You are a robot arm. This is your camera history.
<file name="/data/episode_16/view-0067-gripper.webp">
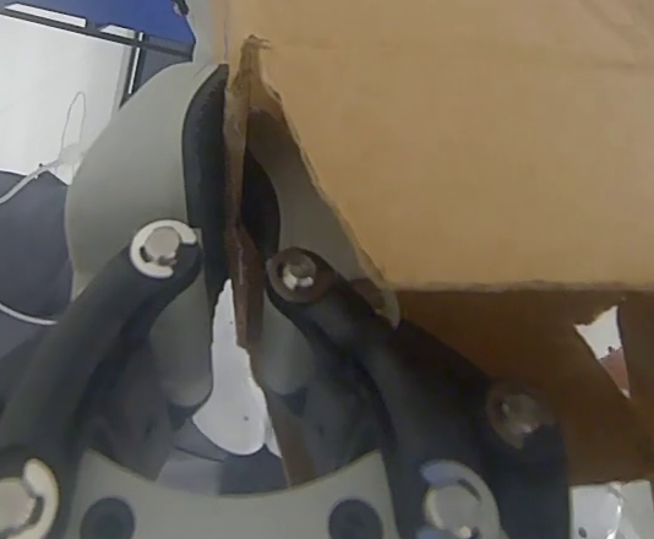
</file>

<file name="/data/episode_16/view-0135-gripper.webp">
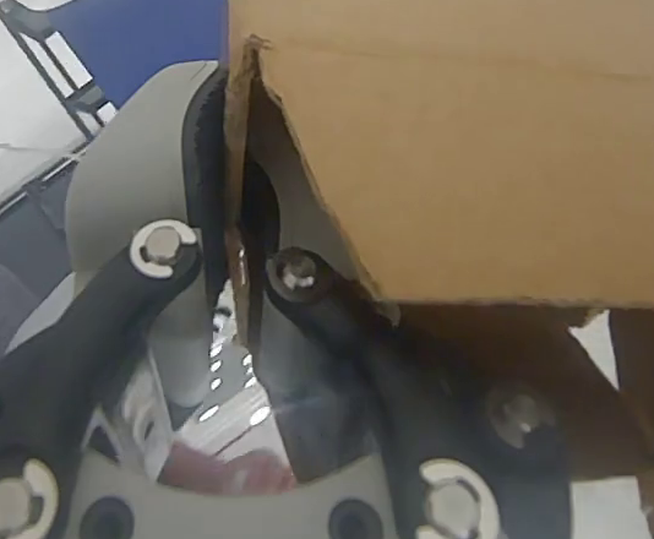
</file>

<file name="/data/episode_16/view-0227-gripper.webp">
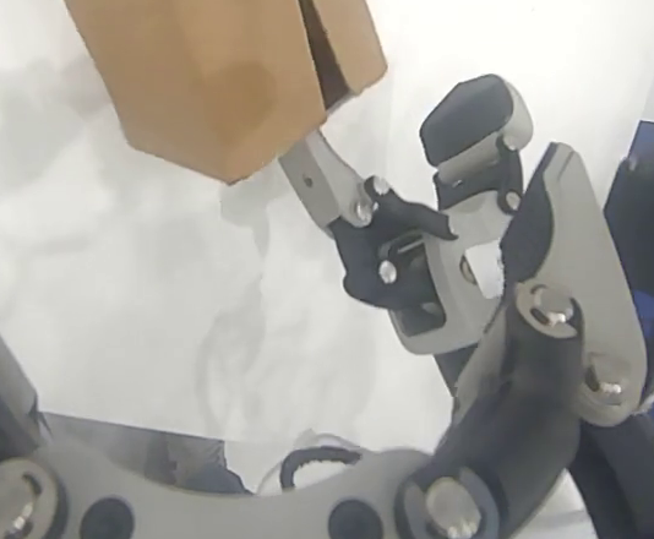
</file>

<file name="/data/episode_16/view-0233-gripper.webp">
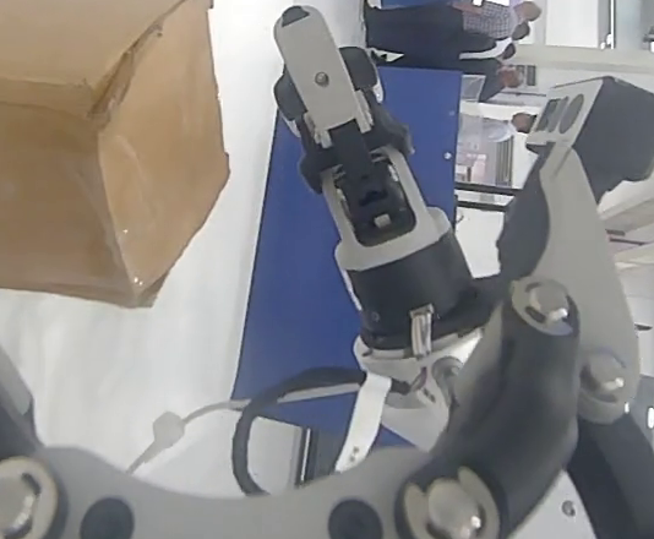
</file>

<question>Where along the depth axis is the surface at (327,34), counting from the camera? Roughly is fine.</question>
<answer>210 mm</answer>
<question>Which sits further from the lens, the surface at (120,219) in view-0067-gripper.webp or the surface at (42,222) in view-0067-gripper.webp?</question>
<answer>the surface at (42,222) in view-0067-gripper.webp</answer>
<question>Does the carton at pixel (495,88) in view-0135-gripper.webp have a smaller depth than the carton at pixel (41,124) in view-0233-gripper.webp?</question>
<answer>yes</answer>
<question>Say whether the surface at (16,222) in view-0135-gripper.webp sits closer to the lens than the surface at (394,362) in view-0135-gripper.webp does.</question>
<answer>no</answer>
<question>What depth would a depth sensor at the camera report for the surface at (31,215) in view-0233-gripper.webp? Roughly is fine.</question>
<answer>143 mm</answer>
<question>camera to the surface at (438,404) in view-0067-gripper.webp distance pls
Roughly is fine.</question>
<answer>81 mm</answer>
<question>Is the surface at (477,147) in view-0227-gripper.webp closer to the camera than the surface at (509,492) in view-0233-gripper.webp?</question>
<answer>no</answer>
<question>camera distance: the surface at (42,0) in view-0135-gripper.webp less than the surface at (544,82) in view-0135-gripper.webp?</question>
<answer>no</answer>
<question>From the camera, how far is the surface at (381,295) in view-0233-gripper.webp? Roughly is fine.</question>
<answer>271 mm</answer>
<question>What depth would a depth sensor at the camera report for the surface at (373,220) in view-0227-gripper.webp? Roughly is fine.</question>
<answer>234 mm</answer>
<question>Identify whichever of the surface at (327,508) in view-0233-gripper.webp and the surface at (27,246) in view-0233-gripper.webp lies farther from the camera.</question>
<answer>the surface at (27,246) in view-0233-gripper.webp</answer>
